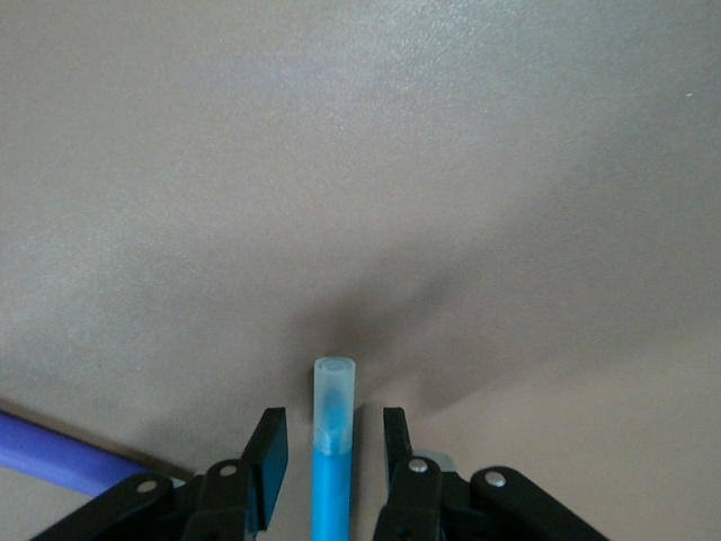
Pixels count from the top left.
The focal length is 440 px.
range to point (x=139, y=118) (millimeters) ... 146
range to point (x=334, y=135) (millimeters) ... 150
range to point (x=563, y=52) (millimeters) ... 147
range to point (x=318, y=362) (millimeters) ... 165
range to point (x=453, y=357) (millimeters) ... 172
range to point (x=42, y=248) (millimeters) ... 155
